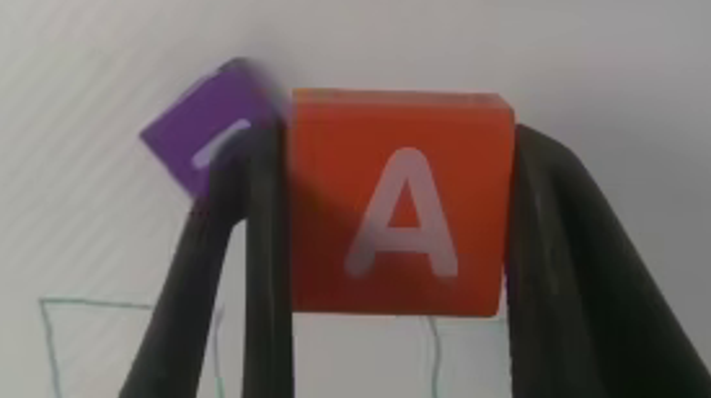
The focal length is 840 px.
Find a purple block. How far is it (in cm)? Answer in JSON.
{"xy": [226, 104], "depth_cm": 20.5}
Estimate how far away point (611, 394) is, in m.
0.09
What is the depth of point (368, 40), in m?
0.21
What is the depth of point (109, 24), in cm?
21.8
